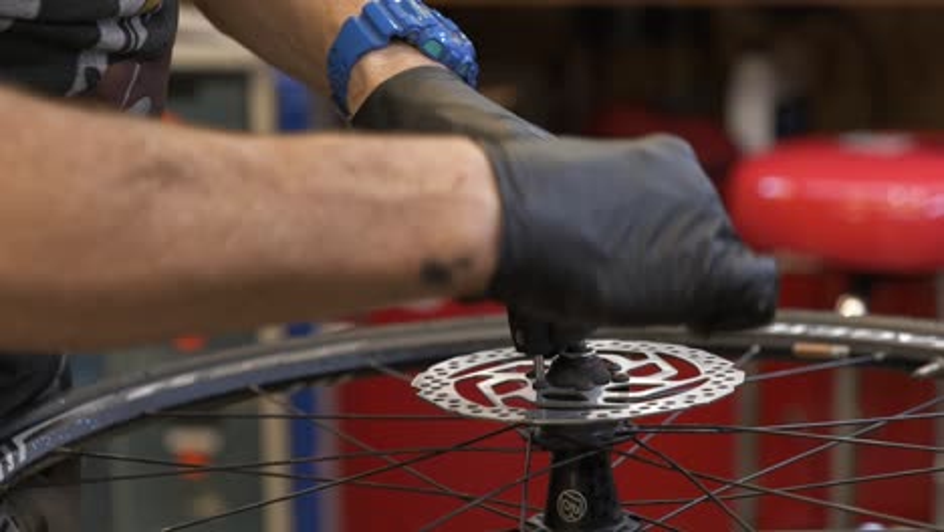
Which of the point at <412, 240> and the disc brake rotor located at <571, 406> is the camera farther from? the disc brake rotor located at <571, 406>
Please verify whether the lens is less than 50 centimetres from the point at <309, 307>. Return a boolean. false
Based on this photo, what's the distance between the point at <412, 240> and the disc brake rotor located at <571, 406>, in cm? ~19.3 centimetres
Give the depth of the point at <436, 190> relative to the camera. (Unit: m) ~1.043 metres
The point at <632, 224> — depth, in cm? ~107.5 centimetres
